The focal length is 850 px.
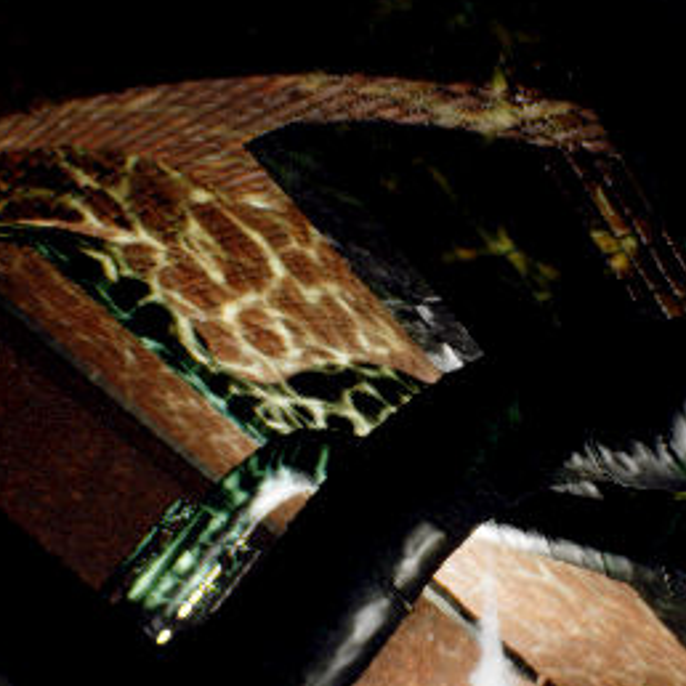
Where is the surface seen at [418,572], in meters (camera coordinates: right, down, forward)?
(0.32, 0.94, 3.37)

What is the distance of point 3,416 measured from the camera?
57.4 feet

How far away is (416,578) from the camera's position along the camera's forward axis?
11.1ft

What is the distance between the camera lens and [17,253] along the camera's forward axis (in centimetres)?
1145

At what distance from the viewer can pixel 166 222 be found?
7084 mm

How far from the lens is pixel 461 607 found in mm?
10425

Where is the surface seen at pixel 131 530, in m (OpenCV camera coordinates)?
(-4.20, 3.99, 18.57)

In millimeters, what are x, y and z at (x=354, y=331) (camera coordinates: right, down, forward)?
(144, -65, 6530)

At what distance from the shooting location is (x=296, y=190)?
4.26 meters

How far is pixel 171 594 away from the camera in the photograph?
27.9ft

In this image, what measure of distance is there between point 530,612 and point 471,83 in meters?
8.03

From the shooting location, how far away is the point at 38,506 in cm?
1775

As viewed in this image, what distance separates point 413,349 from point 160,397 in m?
7.90

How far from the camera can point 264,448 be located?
888 cm

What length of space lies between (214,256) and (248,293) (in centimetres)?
45
